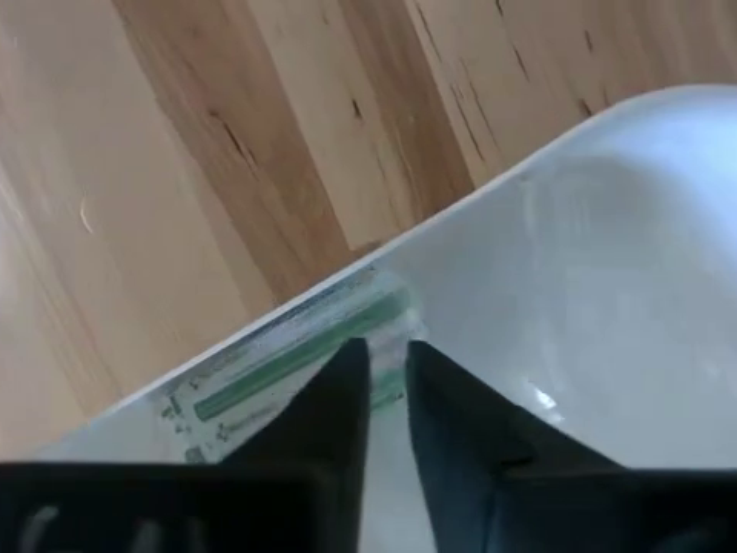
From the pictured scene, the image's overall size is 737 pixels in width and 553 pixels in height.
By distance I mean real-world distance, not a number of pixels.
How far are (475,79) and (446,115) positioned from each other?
0.01 meters

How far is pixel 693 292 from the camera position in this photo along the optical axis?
145 mm

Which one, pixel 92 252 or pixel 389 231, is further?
pixel 92 252

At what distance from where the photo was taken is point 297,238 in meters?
0.17

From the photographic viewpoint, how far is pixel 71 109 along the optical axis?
17.4cm

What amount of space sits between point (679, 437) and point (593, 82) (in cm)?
10.7

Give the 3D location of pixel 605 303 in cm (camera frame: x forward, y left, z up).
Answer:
(14.8, -7.0, -0.8)

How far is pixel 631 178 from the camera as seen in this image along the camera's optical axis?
0.466 feet

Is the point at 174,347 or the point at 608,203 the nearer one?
the point at 608,203

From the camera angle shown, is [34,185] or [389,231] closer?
[389,231]

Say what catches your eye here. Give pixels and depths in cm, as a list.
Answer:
- greenish-tan wrapped strip (292, 361): 17.5 cm

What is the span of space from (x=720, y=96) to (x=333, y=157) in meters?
0.11

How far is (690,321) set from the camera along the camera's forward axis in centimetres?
14.6

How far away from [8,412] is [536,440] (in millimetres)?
229

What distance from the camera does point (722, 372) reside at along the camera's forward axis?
5.77 inches

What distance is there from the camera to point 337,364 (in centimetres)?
9.1

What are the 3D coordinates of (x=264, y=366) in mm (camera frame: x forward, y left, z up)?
(177, 38, -32)

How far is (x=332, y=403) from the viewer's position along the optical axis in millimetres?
74
